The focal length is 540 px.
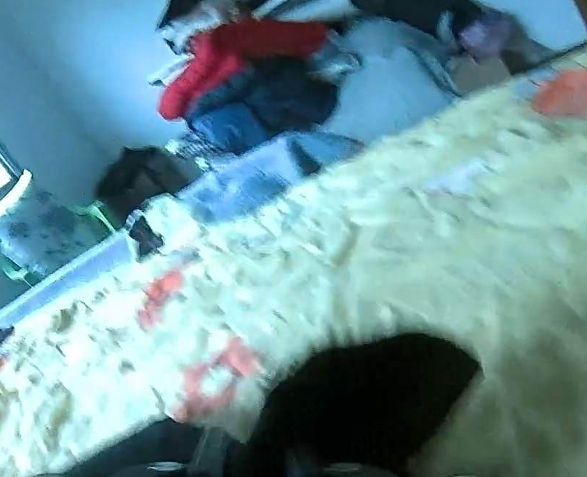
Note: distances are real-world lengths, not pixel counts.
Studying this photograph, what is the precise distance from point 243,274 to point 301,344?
0.716 feet

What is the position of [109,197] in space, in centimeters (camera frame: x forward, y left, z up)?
(288.7, 100.8, 24.5)

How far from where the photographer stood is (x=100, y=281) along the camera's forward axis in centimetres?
127.6

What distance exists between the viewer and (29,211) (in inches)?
96.05

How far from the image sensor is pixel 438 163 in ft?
1.77

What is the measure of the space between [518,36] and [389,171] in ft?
6.13

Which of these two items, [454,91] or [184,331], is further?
[454,91]

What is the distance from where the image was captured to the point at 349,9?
79.73 inches

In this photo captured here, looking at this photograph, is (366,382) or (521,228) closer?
(366,382)

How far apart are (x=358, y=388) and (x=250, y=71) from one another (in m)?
1.85

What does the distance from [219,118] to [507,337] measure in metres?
1.79

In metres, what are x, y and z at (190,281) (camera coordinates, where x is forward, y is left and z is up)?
(0.720, 0.137, -0.057)

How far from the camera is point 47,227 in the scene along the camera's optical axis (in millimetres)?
2451

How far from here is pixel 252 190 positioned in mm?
1117

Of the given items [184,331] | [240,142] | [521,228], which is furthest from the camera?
[240,142]

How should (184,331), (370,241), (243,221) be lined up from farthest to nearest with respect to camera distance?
(243,221) → (184,331) → (370,241)

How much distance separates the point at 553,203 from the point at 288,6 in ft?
6.28

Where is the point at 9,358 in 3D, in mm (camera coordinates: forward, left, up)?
(983, 581, -231)

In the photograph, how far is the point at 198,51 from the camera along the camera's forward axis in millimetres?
1923

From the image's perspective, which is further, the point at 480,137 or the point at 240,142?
the point at 240,142

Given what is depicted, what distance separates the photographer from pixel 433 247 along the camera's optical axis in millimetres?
416

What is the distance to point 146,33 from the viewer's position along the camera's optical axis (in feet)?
8.90

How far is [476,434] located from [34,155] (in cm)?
310.6
